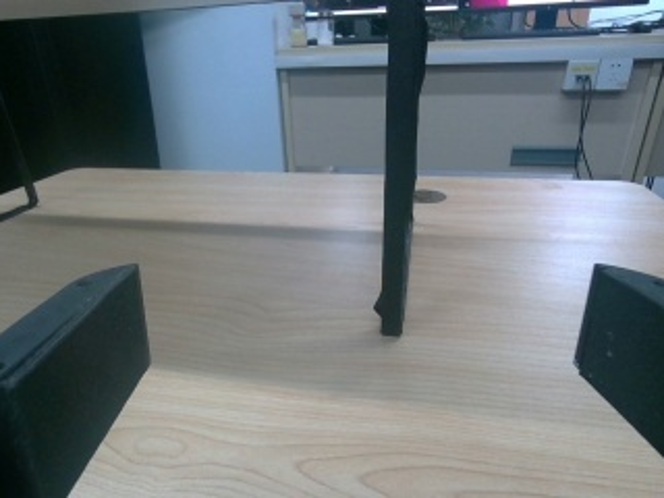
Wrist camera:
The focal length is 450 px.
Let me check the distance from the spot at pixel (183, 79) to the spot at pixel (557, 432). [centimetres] The vector from the spot at pixel (183, 79) to the spot at pixel (557, 432) has a length of 175.7 cm.
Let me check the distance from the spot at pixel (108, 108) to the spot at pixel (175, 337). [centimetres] The vector from the spot at pixel (108, 108) to the spot at pixel (175, 337) has a length of 153.6 cm.
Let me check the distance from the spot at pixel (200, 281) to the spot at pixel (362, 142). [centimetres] The vector from the spot at pixel (200, 281) to the spot at pixel (362, 142) has a length of 142.3 cm.
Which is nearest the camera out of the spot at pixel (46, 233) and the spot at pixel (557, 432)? Between the spot at pixel (46, 233) and the spot at pixel (557, 432), the one closer to the camera is the spot at pixel (557, 432).
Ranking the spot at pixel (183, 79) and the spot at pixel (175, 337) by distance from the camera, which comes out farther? Of the spot at pixel (183, 79) and the spot at pixel (175, 337), the camera is farther from the spot at pixel (183, 79).
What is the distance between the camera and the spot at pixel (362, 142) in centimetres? The spot at pixel (362, 142) appears at a camera distance of 166.7 cm.
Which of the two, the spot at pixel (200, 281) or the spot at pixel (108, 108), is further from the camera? Seen from the camera, of the spot at pixel (200, 281) and the spot at pixel (108, 108) the further one is the spot at pixel (108, 108).
